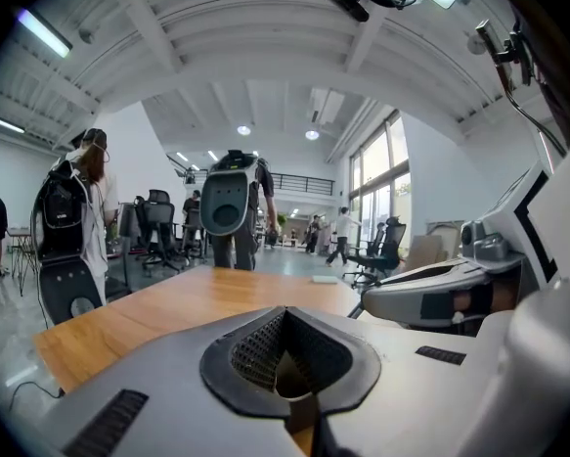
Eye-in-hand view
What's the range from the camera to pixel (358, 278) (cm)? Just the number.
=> 263.4
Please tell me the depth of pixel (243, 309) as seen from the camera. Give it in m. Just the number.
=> 0.475
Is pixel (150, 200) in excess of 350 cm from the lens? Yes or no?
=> no
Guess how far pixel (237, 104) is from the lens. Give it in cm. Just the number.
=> 461.6
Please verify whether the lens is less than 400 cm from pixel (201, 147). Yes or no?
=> no
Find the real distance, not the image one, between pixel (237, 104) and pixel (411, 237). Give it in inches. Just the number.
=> 271.0
